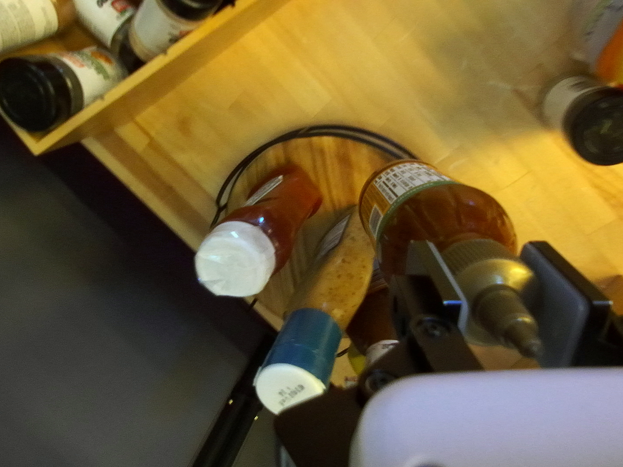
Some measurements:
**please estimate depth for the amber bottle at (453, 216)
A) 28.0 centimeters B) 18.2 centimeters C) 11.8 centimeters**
B

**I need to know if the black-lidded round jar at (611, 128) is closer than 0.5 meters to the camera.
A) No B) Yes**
B

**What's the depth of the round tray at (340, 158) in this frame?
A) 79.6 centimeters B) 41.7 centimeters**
B

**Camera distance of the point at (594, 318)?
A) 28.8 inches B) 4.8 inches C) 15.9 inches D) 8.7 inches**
B

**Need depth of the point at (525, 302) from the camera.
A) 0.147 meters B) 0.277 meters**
A

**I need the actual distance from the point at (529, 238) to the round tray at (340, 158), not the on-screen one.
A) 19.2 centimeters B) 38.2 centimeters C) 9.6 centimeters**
A

